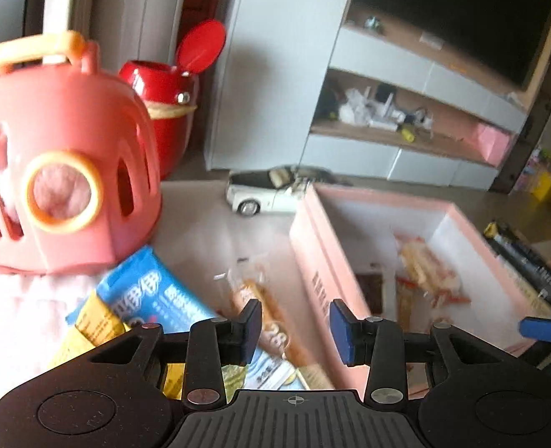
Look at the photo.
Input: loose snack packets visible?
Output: Yes
